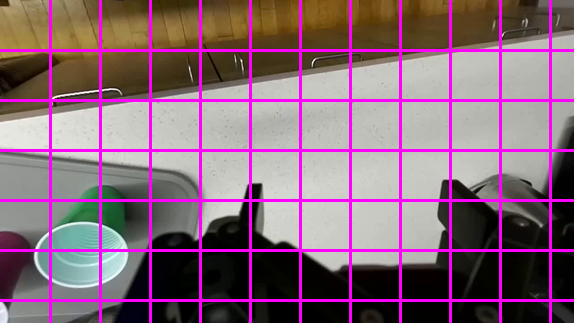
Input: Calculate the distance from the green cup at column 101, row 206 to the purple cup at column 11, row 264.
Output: Roughly 13.7 cm.
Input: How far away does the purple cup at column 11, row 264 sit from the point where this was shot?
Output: 41.5 cm from the camera.
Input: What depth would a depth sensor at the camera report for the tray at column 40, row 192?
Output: Close to 44.6 cm.
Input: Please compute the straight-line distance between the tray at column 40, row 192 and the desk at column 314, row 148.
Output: ~39.9 cm
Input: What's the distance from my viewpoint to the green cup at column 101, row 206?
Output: It's 41.1 cm away.
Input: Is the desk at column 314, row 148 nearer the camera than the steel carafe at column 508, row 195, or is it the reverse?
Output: The closer one is the desk.
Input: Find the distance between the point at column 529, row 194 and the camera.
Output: The depth is 64.9 cm.
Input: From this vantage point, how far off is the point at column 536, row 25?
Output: That's 81.5 cm.
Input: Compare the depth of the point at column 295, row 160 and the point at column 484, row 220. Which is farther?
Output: My answer is the point at column 295, row 160.
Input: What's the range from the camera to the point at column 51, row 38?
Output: It's about 110.1 cm away.
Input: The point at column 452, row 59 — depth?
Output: The point at column 452, row 59 sits about 55.1 cm away.
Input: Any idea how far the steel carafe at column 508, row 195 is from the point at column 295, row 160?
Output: Somewhere around 45.2 cm.
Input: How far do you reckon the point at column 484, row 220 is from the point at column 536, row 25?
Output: They're about 94.6 cm apart.
